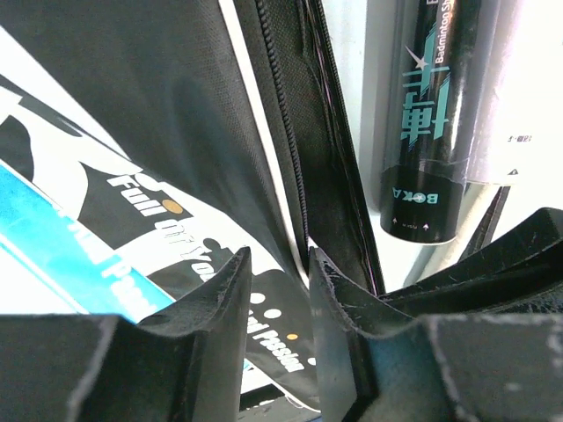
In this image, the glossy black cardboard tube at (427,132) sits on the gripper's right.
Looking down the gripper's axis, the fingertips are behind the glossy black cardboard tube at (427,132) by 125 millimeters.
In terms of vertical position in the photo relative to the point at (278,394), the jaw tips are further up.
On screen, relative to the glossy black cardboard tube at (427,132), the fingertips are lower.
